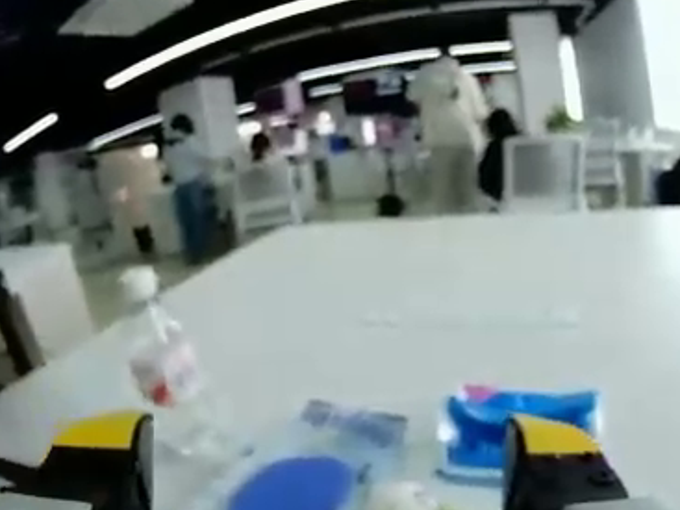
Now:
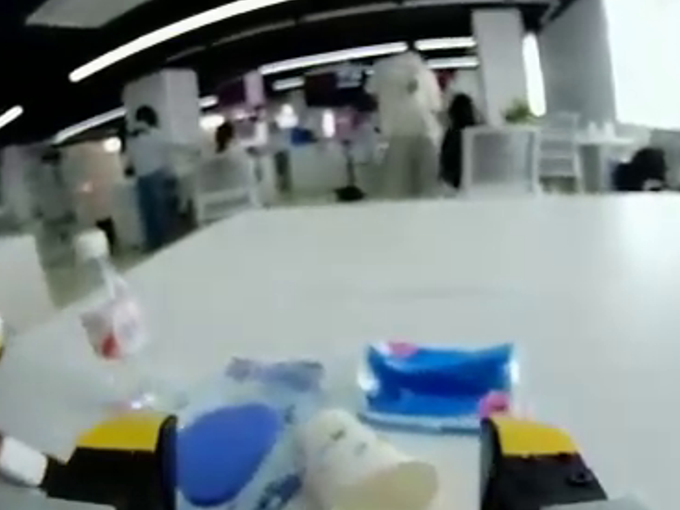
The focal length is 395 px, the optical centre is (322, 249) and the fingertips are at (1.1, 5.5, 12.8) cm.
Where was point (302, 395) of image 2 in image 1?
[381, 451]
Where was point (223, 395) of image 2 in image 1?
[292, 445]
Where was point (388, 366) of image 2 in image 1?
[468, 415]
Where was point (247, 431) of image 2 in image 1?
[314, 487]
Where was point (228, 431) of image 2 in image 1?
[293, 486]
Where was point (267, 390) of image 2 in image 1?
[342, 441]
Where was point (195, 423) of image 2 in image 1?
[257, 475]
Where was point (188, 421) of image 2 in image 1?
[249, 476]
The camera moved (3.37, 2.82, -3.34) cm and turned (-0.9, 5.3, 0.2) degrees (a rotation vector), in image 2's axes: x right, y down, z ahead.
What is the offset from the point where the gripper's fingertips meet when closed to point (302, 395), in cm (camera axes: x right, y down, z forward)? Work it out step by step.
In image 1: (381, 451)
Lens distortion: too large to triangulate
Depth ≈ 32.6 cm
Right of the camera ≈ -1.7 cm
Down from the camera ≈ 12.7 cm
From the fingertips = (right, down, depth) − fingertips = (-1.7, 12.7, 32.6) − (1.1, 5.5, 12.8) = (-2.8, 7.2, 19.8) cm
Between the fingers? no
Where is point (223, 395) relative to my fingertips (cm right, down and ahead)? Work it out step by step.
In image 1: (292, 445)
Lens distortion: too large to triangulate
Depth ≈ 33.9 cm
Right of the camera ≈ -9.2 cm
Down from the camera ≈ 13.6 cm
From the fingertips = (right, down, depth) − fingertips = (-9.2, 13.6, 33.9) − (1.1, 5.5, 12.8) = (-10.3, 8.1, 21.1) cm
Between the fingers? no
